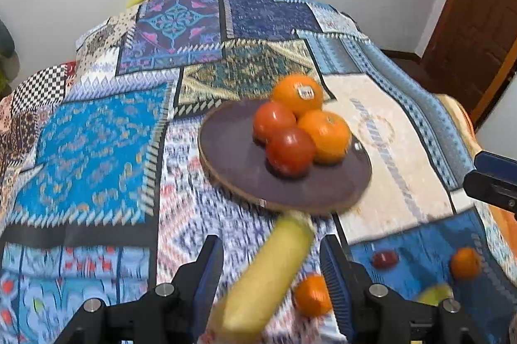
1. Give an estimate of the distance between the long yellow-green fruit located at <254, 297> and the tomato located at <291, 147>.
13.4cm
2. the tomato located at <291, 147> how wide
4.4cm
